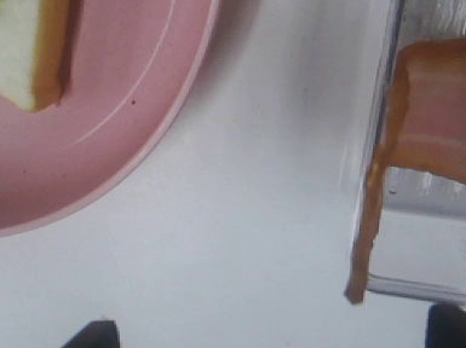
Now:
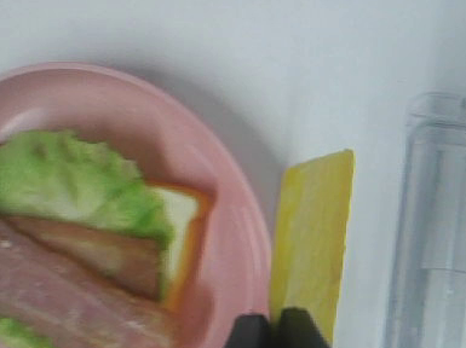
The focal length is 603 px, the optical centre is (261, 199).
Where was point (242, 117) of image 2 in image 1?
out of view
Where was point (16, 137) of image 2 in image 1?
out of view
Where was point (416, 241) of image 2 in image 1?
out of view
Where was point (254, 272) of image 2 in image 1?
out of view
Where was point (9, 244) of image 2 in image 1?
out of view
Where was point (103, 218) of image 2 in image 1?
out of view
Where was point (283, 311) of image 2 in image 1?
on the gripper
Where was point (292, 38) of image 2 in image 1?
out of view
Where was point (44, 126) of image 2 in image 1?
out of view
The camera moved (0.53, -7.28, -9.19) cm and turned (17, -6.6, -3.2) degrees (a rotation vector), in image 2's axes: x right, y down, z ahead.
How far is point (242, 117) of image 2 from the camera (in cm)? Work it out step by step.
In image 1: out of view, so can't triangulate
Depth: about 30.0 cm
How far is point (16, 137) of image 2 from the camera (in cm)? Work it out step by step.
In image 1: out of view, so can't triangulate
Depth: about 29.6 cm
